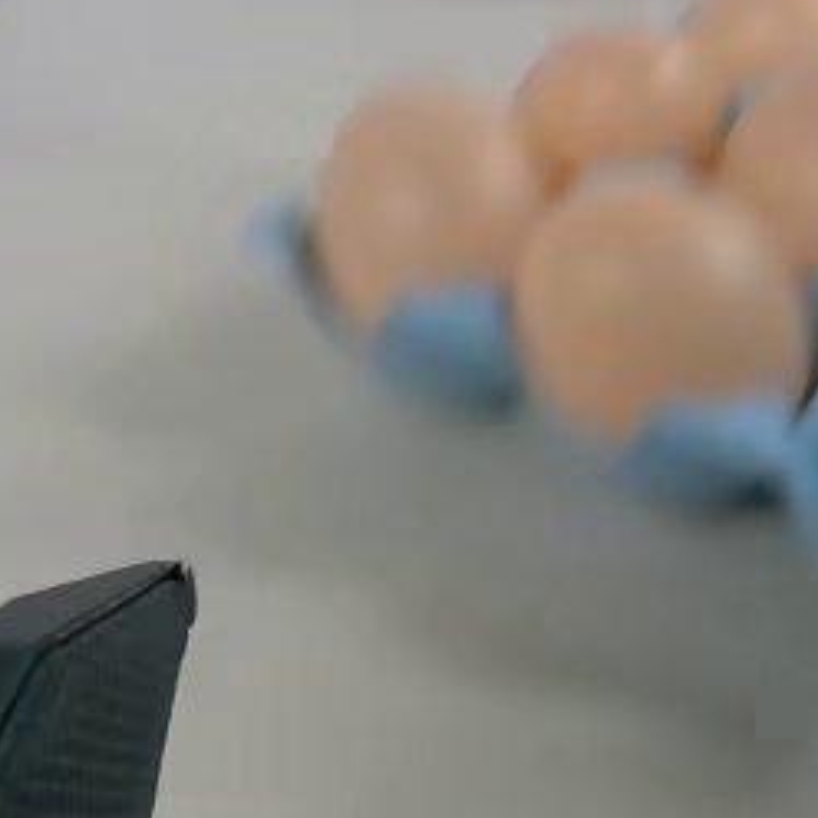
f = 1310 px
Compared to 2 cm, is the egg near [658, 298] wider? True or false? True
